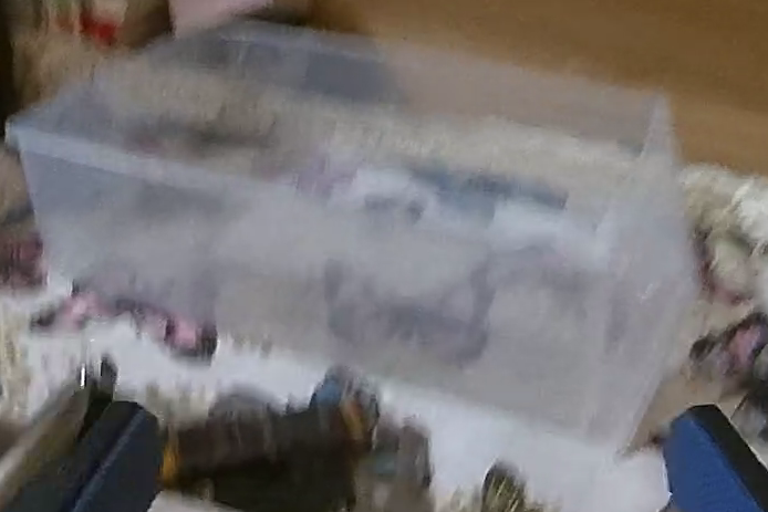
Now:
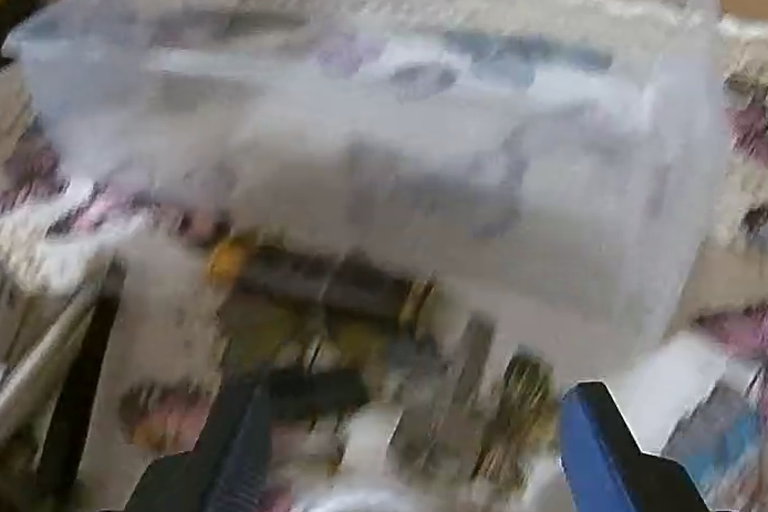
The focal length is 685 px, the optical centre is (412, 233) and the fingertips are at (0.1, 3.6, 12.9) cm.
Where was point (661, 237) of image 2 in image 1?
[620, 363]
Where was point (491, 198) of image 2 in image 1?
[462, 326]
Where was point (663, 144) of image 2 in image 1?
[619, 279]
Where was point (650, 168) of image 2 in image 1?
[607, 301]
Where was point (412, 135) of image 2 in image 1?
[385, 263]
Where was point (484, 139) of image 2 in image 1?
[453, 271]
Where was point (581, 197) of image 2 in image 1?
[544, 326]
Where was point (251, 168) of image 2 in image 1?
[233, 282]
